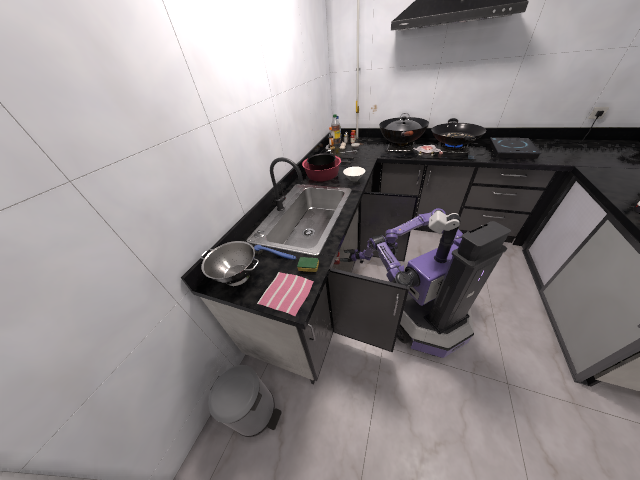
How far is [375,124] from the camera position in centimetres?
239.2

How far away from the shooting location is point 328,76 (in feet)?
7.30

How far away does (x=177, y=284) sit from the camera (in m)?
1.02

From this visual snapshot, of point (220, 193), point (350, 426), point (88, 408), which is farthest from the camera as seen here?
point (350, 426)

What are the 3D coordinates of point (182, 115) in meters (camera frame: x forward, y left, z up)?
(0.916, 0.556, 0.503)

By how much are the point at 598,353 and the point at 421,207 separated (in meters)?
1.46

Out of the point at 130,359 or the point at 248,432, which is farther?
the point at 248,432

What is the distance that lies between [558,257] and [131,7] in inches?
104.39

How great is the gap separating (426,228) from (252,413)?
85.65 inches

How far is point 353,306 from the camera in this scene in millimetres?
1281

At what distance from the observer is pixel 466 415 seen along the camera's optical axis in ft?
4.10

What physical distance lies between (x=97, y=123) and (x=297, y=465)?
66.13 inches

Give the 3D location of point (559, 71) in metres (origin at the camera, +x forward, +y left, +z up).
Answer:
(1.718, -1.817, 1.278)

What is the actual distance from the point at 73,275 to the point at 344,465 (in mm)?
1430

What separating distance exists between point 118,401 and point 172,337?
259mm

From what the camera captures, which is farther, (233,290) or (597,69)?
(597,69)

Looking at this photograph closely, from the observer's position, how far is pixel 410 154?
200.6 centimetres

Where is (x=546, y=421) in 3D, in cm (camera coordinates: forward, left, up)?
(119.9, -119.9, -96.1)

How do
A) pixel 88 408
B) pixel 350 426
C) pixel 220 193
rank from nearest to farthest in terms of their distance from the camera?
pixel 88 408
pixel 220 193
pixel 350 426

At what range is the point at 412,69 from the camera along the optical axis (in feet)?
6.58

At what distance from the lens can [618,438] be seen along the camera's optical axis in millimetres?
1126

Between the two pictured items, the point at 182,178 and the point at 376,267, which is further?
the point at 376,267

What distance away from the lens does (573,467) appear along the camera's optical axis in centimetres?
106.9
